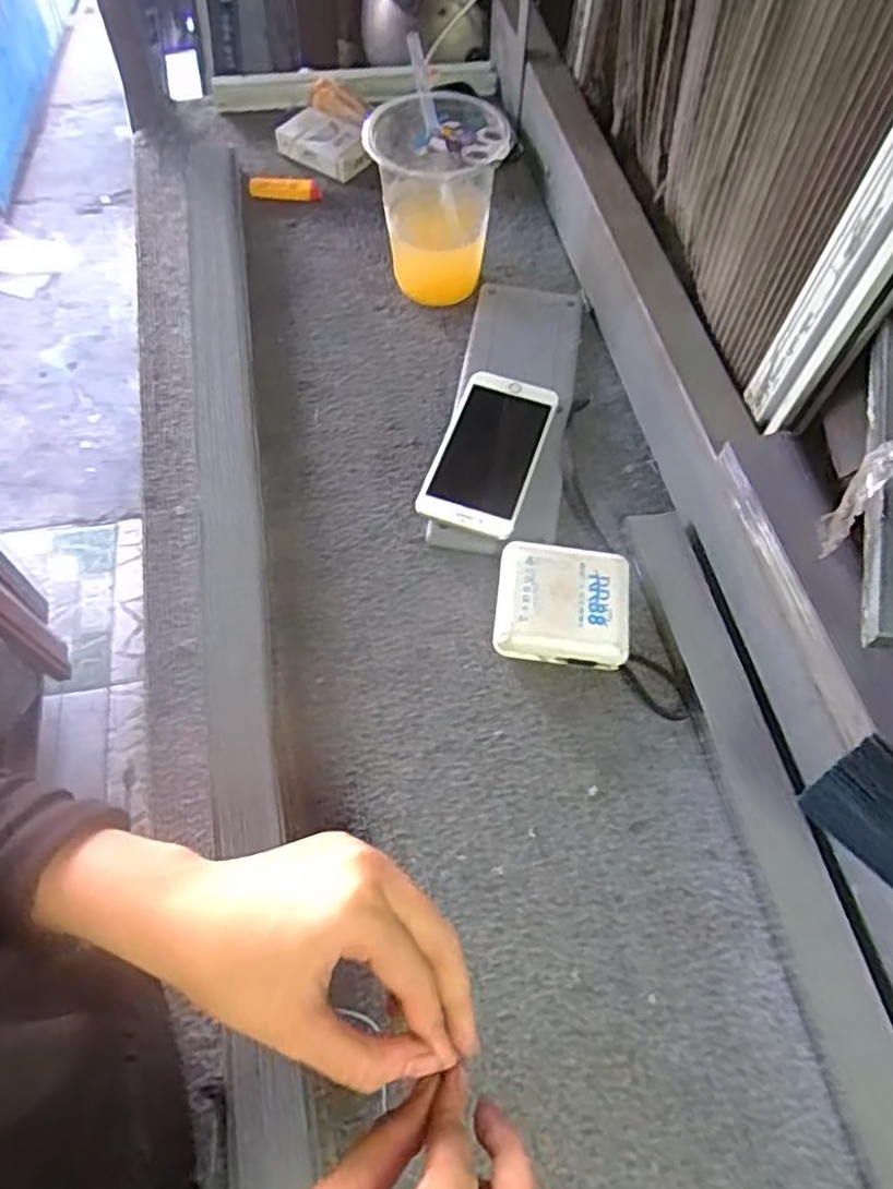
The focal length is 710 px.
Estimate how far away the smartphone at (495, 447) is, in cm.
58.1
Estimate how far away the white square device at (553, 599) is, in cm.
51.3
